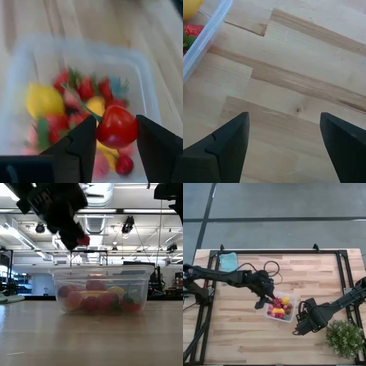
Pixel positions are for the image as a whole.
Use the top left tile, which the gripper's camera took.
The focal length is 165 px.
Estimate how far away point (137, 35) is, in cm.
36.2
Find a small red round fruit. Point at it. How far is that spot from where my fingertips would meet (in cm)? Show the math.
Where the fingertips would meet: at (115, 121), depth ≈ 11.0 cm
Small red round fruit: at (117, 126), depth ≈ 9.6 cm
Forward = object depth − fingertip depth = 9.6 − 11.0 = -1.4 cm
Right of the fingertips ≈ 0.0 cm
Down from the fingertips ≈ 0.0 cm
Distance = √(forward² + right² + down²) = √((-1.4)² + 0.0² + 0.0²) = 1.4 cm
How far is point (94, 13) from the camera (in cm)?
36.1
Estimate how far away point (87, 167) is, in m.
0.077
